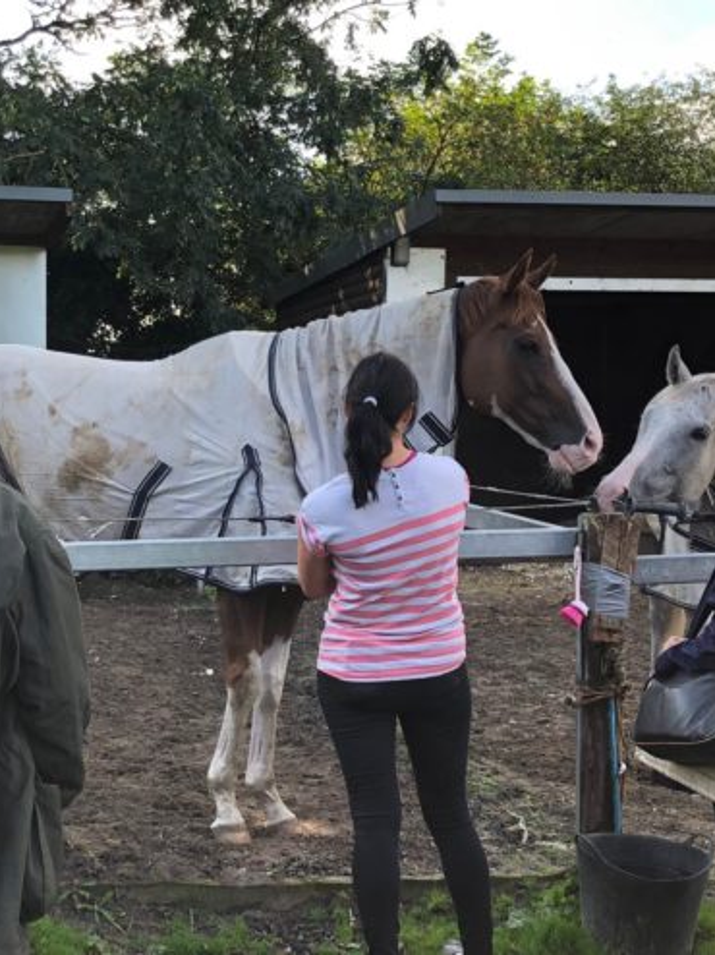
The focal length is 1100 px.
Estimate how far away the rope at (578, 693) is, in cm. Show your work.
Opposite edges: (563, 698), (630, 688)
Physical size ≈ 20.2 cm
Size in pixels = √((630 − 563)² + (698 − 688)²) = 68 px
Depth = focal length × physical size / size in pixels = 1100 × 20.2 / 68 = 326.8 cm
